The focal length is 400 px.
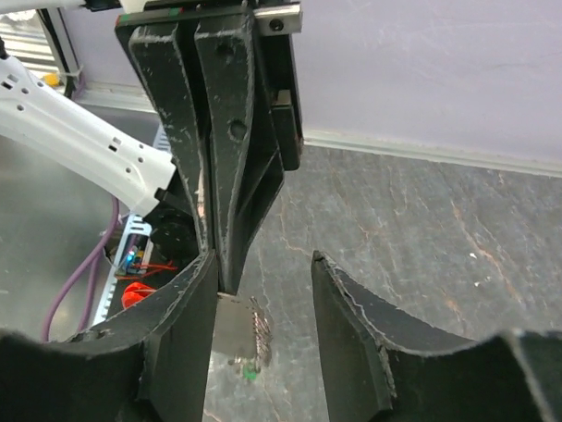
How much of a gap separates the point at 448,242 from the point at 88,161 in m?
0.51

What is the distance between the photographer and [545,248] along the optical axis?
627mm

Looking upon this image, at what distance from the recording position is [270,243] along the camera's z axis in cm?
57.2

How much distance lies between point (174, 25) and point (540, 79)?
68.9 cm

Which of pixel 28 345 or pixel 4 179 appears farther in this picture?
pixel 4 179

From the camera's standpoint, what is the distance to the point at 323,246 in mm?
581

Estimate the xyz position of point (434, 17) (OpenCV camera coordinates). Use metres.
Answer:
(0.222, -0.279, 0.582)

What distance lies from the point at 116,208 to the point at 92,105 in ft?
0.80

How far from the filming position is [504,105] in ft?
2.29

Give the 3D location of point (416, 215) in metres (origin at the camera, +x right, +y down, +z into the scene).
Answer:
(0.212, 0.007, 0.634)

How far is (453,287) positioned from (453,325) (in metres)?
0.06

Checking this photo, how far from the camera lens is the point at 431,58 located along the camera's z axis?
25.07 inches

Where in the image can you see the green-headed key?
[249,370]

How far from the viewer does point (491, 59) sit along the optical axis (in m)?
0.63

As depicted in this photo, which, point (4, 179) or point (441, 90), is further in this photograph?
point (441, 90)

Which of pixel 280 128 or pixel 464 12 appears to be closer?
pixel 280 128

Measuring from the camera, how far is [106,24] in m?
0.62

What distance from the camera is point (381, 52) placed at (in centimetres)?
63.4
